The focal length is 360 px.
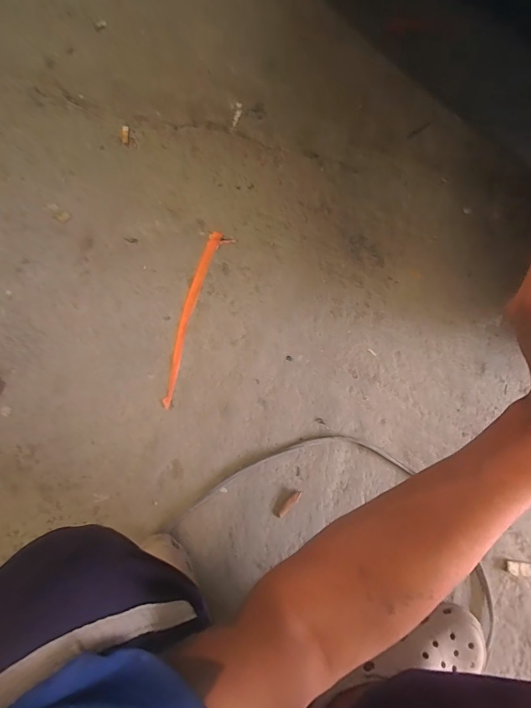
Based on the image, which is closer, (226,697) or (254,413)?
(226,697)

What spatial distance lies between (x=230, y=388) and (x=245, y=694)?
453 millimetres

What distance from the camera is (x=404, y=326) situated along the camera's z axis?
0.653 meters

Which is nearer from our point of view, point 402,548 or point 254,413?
point 402,548

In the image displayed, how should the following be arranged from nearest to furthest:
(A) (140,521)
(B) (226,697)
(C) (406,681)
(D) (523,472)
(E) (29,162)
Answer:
(B) (226,697) → (D) (523,472) → (C) (406,681) → (A) (140,521) → (E) (29,162)

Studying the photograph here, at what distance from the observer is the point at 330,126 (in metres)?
0.683

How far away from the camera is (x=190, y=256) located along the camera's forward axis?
0.666 m

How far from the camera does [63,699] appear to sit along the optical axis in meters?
0.178

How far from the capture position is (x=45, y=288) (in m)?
0.667

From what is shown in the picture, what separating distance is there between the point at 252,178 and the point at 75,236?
0.353m

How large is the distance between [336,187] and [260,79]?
258 millimetres

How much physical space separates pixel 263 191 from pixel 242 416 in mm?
431

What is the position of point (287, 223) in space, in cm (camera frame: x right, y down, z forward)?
(4.1, -24.9, 68.3)

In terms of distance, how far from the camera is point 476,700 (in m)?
0.398

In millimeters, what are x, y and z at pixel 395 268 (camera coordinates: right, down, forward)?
(241, -159, 668)

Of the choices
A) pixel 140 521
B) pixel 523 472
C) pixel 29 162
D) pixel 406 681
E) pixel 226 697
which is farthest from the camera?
pixel 29 162

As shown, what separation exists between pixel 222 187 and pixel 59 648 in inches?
27.34

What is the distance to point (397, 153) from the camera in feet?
2.234

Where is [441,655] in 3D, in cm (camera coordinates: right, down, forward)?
(25.2, 43.2, 51.5)

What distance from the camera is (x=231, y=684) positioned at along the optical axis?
0.655 ft

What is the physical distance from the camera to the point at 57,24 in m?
0.722

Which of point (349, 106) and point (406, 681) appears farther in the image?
point (349, 106)

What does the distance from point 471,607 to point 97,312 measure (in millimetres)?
799
